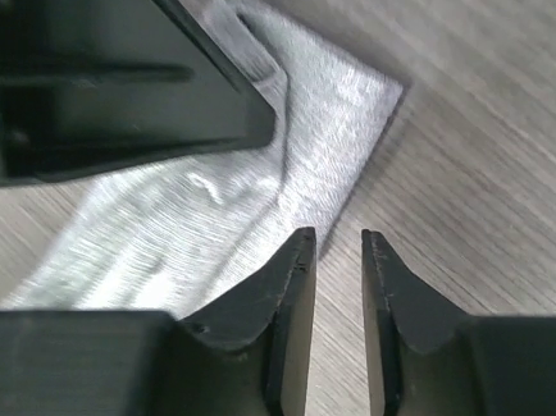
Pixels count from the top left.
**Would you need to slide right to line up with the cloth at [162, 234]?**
no

